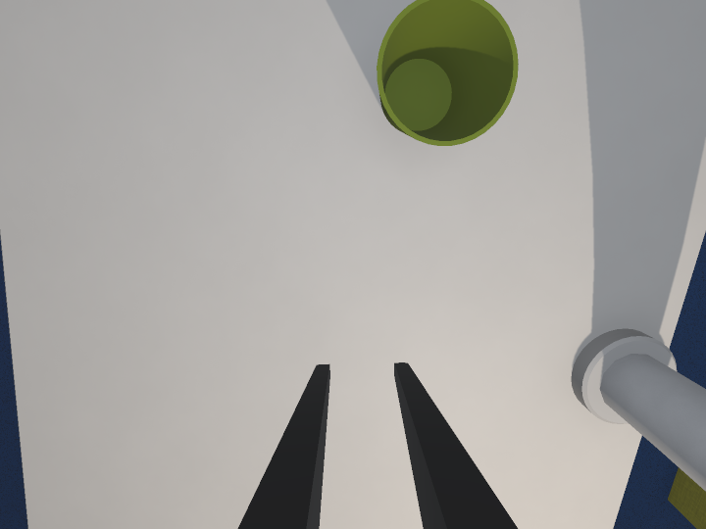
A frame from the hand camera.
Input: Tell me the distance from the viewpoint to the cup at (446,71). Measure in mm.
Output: 309 millimetres
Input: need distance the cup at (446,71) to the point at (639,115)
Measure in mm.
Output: 168 millimetres
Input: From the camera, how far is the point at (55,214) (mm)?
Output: 324 millimetres
